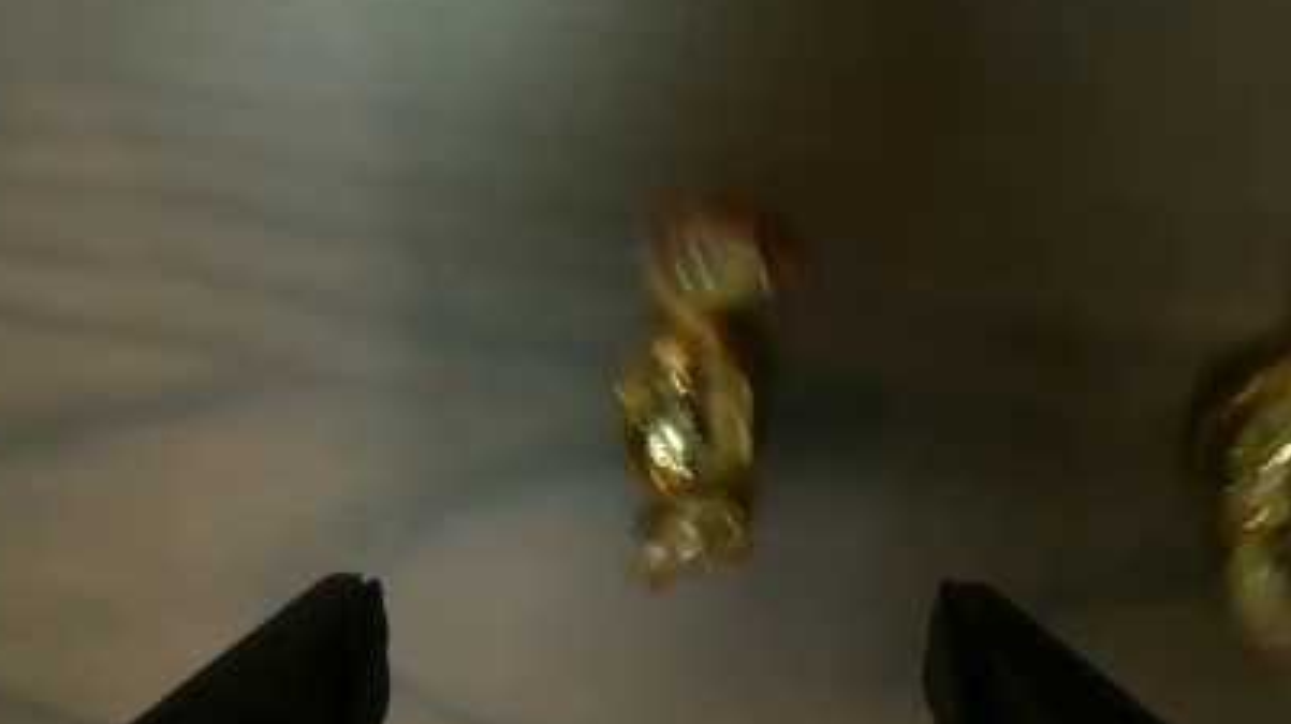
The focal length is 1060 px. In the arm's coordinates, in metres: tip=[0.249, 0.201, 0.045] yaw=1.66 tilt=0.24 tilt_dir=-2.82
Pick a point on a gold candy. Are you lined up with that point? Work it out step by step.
Gold candy: at (693, 397)
Where the gripper would land: (697, 390)
Gap right in the picture ≈ -0.001 m
Gap up in the picture ≈ -0.001 m
Picture right, in the arm's axes = (cos(yaw), sin(yaw)) = (cos(1.66), sin(1.66)) = (-0.089, 0.996)
Picture up, in the arm's axes = (-sin(yaw), cos(yaw)) = (-0.996, -0.089)
Move = gap right * picture right + gap up * picture up = -0.001 * (-0.089, 0.996) + (-0.001) * (-0.996, -0.089) = (0.001, -0.001) m
Goal = tip + move = (0.249, 0.201) + (0.001, -0.001) = (0.250, 0.200) m
Length of the move = sqrt(0.001^2 + (-0.001)^2) = 0.001 m
Lined up (within 0.02 m)? 0.001 < 0.02, so yes
